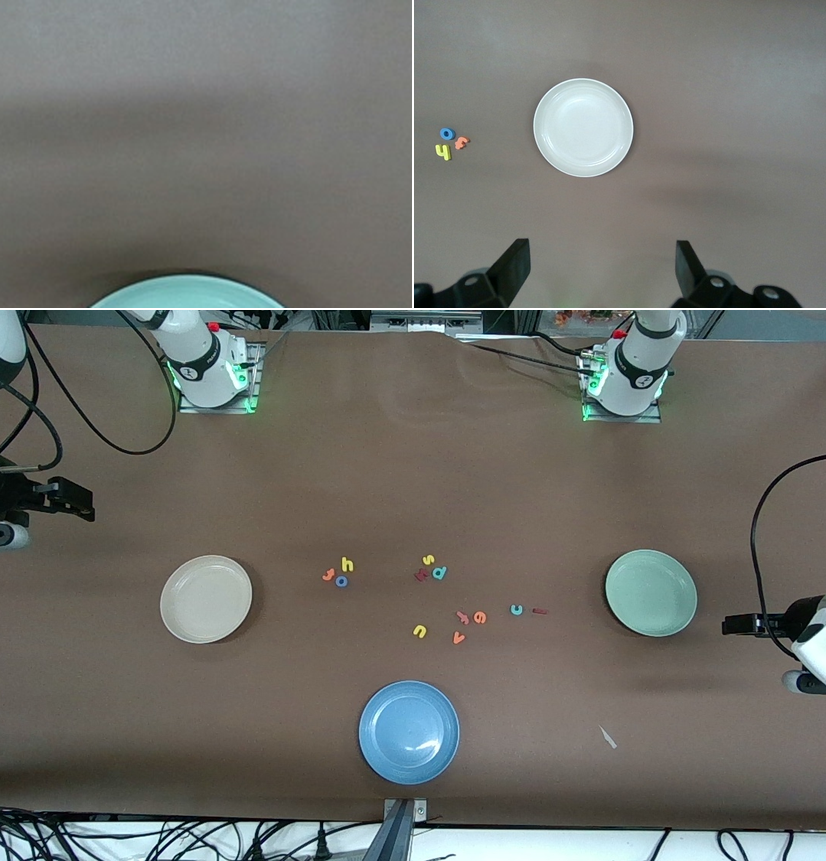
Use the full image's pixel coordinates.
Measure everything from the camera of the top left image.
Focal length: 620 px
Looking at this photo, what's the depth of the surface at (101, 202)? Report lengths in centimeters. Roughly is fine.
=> 40 cm
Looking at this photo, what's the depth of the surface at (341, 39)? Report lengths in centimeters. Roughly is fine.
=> 40 cm
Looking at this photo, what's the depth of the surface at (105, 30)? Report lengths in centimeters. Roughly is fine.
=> 38 cm
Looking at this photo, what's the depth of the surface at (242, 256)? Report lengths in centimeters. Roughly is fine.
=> 42 cm
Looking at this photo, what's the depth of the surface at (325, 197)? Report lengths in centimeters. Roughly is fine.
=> 42 cm
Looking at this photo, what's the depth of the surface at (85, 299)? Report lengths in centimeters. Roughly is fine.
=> 41 cm
